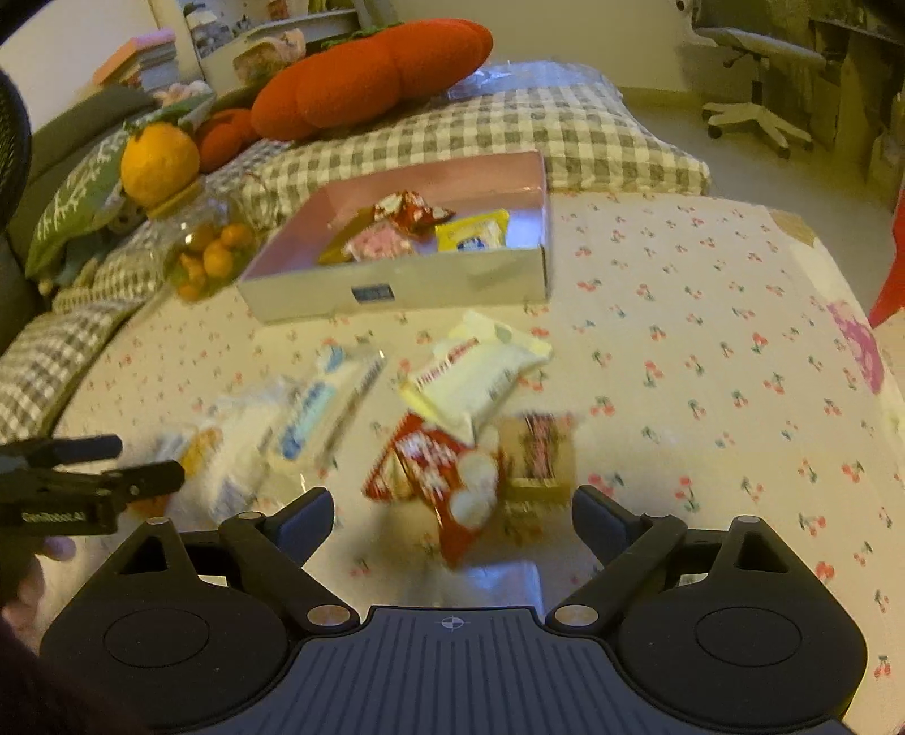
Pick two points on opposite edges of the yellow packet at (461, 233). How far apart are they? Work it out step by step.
Actual size: about 5.9 cm
Edges: (436, 237), (507, 228)
Size in pixels = sqrt((507 - 436)^2 + (237 - 228)^2) = 72 px
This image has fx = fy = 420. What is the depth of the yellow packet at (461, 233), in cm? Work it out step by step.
Depth = focal length * actual size / size in pixels = 420 * 5.9 / 72 = 34.4 cm
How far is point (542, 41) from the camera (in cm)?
156.2
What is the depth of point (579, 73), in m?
0.550
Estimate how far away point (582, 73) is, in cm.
54.9
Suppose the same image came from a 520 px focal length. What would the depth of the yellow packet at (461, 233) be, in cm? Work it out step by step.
Depth = focal length * actual size / size in pixels = 520 * 5.9 / 72 = 42.6 cm
